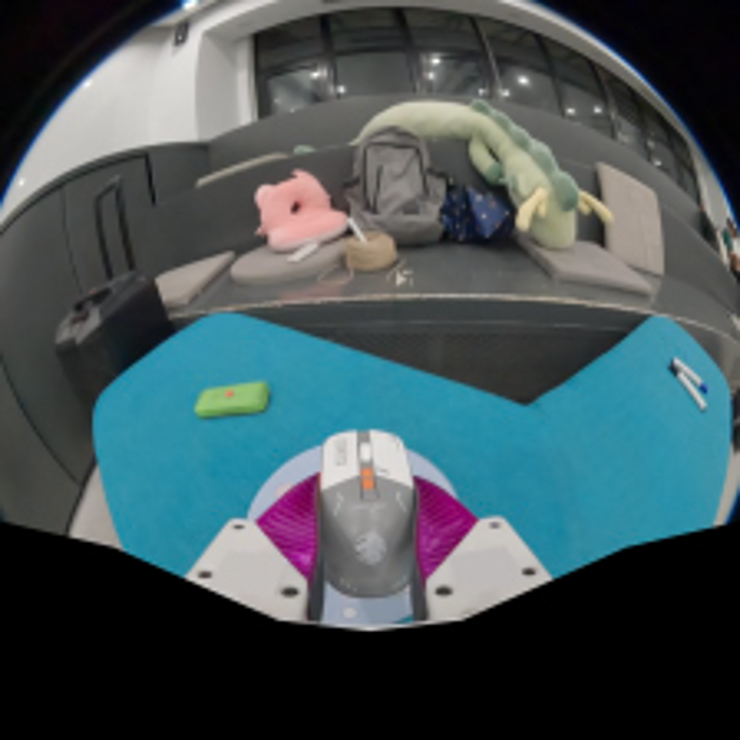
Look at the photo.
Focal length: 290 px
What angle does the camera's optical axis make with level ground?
38°
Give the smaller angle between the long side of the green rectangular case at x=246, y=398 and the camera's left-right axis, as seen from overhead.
6°
